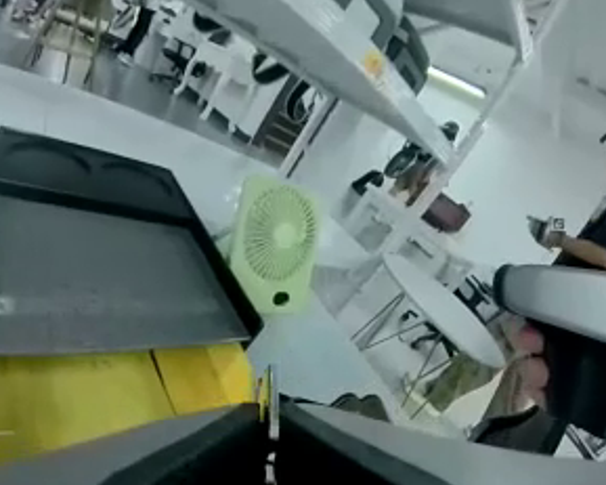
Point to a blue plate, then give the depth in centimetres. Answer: I can't tell, because I don't see any blue plate.
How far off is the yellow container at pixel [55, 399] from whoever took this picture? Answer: 15.3 centimeters.
